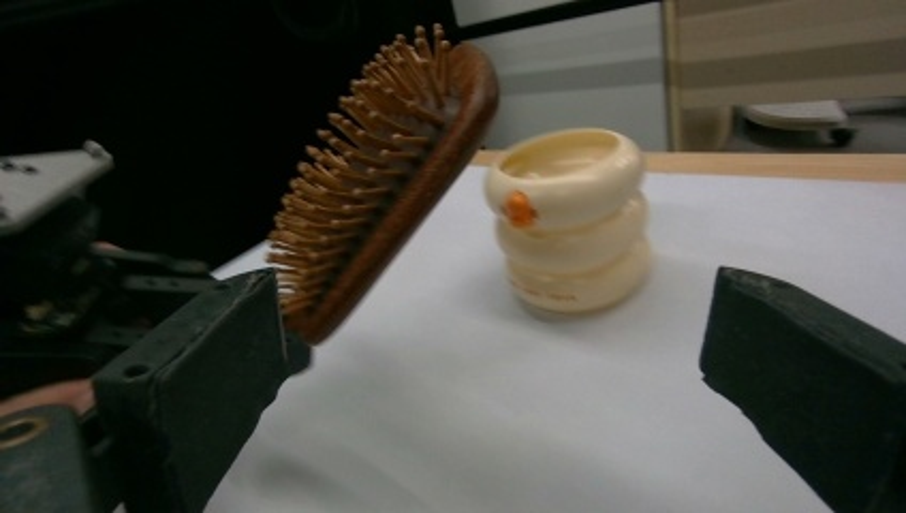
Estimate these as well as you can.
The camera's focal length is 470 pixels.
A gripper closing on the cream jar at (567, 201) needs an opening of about 9.5 centimetres.
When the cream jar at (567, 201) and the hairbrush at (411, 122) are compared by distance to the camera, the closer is the hairbrush.
